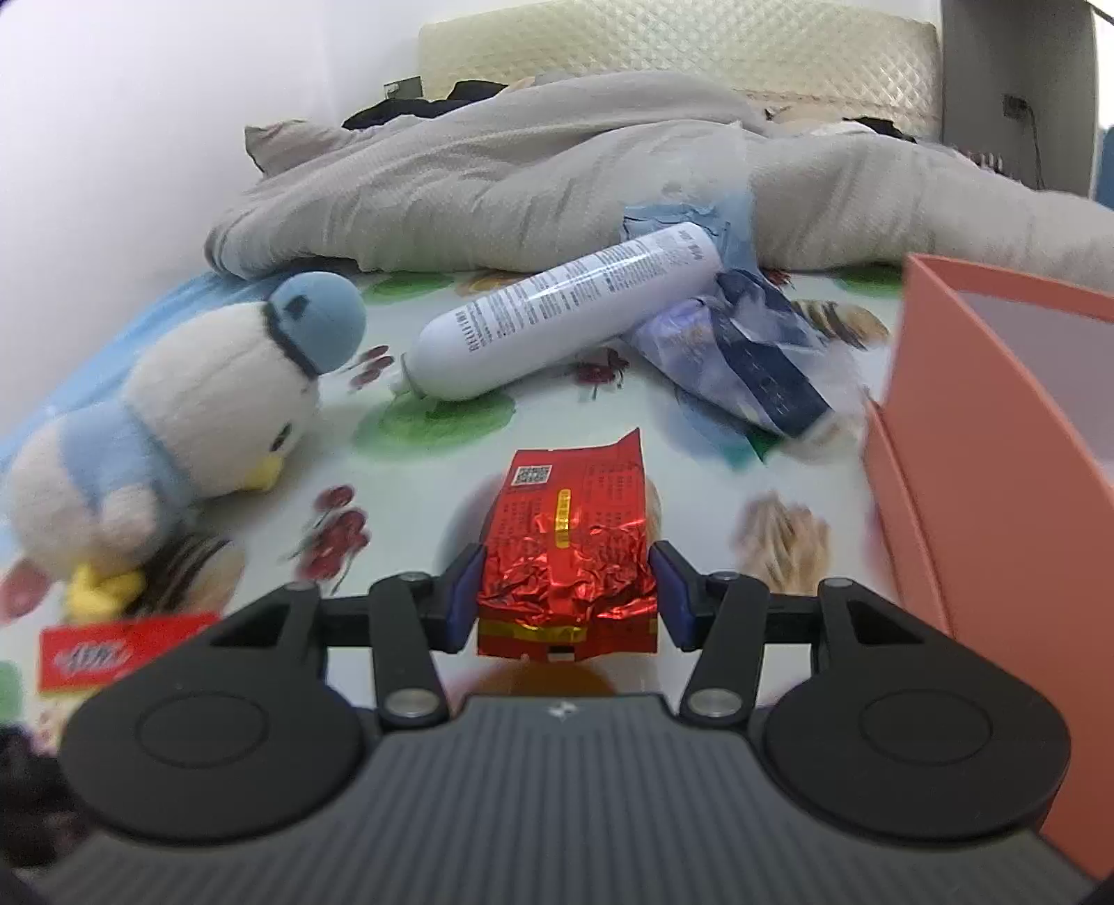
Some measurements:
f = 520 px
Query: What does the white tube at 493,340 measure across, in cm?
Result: 5.6
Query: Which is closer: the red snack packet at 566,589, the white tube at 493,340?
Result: red snack packet
